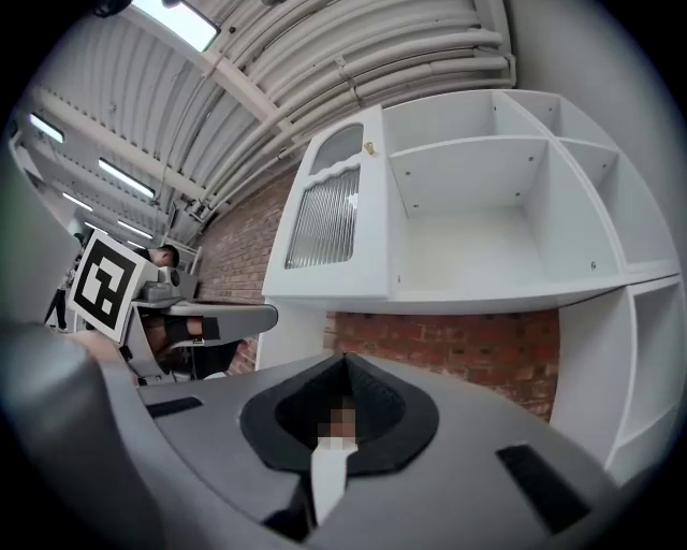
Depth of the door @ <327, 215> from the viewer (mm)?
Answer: 341 mm
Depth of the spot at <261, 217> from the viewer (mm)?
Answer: 1268 mm
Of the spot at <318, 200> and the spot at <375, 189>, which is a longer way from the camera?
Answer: the spot at <318, 200>
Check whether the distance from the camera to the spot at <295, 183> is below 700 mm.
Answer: yes
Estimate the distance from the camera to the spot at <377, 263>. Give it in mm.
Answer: 234 mm
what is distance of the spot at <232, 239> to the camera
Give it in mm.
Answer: 1516 mm
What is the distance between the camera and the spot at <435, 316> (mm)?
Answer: 440 mm
